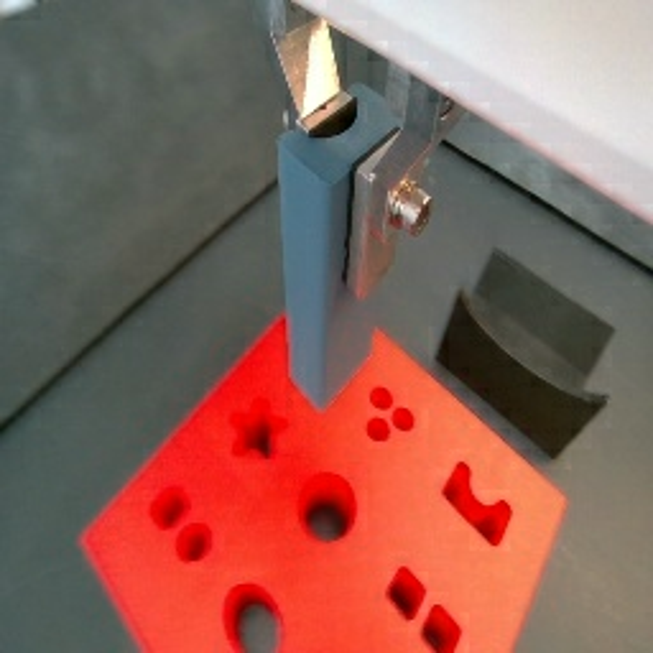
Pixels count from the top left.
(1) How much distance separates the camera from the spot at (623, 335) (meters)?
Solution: 0.395 meters.
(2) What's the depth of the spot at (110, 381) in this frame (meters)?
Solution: 0.361 meters.
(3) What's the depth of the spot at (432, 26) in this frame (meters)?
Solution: 0.067 meters.
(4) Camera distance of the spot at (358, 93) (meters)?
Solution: 0.136 meters.
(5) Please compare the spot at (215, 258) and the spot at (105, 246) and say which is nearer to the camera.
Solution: The spot at (105, 246).
